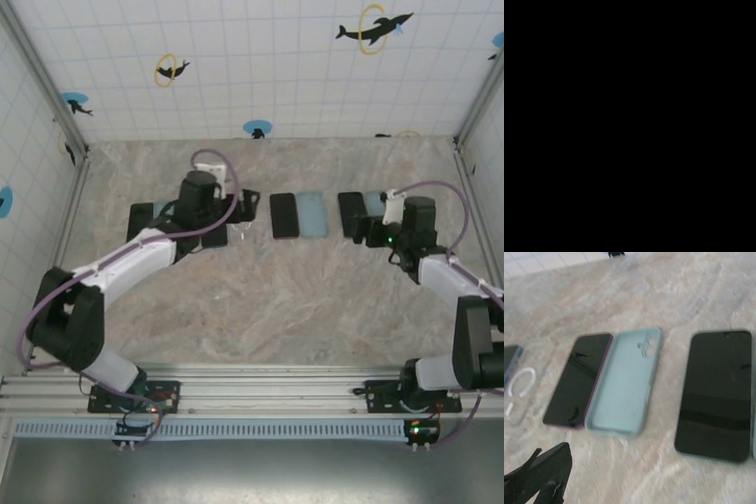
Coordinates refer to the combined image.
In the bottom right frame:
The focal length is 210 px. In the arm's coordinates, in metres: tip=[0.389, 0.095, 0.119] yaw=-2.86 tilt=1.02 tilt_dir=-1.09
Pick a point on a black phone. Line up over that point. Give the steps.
Black phone: pixel (716, 394)
Spot straight below the gripper: (702, 476)
Error right in the image: about 0.023 m
Error up in the image: about 0.076 m
Image right, in the arm's axes = (cos(yaw), sin(yaw)) = (cos(-2.86), sin(-2.86)) = (-0.961, -0.278)
Image up, in the arm's axes = (-sin(yaw), cos(yaw)) = (0.278, -0.961)
Move = error right * image right + error up * image up = 0.023 * (-0.961, -0.278) + 0.076 * (0.278, -0.961) = (-0.001, -0.079) m
Target = tip + move = (0.389, 0.095) + (-0.001, -0.079) = (0.388, 0.016) m
Distance to move = sqrt((-0.001)^2 + (-0.079)^2) = 0.079 m
Lined up to begin with (within 0.02 m)? 0.079 >= 0.02, so no
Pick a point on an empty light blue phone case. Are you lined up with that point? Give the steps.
Empty light blue phone case: pixel (624, 384)
Spot straight below the gripper: (702, 476)
Error right in the image: about -0.090 m
Error up in the image: about 0.111 m
Image right, in the arm's axes = (cos(yaw), sin(yaw)) = (cos(-2.86), sin(-2.86)) = (-0.961, -0.278)
Image up, in the arm's axes = (-sin(yaw), cos(yaw)) = (0.278, -0.961)
Move = error right * image right + error up * image up = -0.090 * (-0.961, -0.278) + 0.111 * (0.278, -0.961) = (0.117, -0.082) m
Target = tip + move = (0.389, 0.095) + (0.117, -0.082) = (0.506, 0.013) m
Distance to move = sqrt(0.117^2 + (-0.082)^2) = 0.143 m
Lined up (within 0.02 m)? 0.143 >= 0.02, so no
